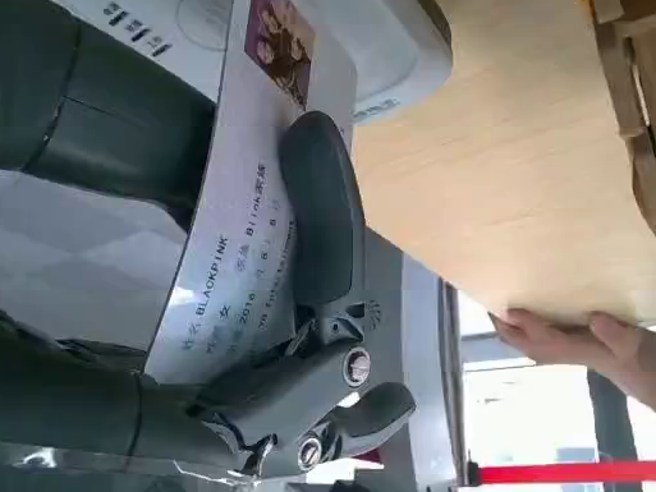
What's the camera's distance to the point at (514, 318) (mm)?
About 550 millimetres from the camera.

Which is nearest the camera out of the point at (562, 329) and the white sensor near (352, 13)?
That's the white sensor near (352, 13).

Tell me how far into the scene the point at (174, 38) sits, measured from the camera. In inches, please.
Its depth is about 6.6 inches.

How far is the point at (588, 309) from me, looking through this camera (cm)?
Maybe 53.5 centimetres.

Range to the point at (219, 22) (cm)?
Roughly 16.3 centimetres.

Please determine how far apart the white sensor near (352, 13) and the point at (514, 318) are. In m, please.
~0.450 metres

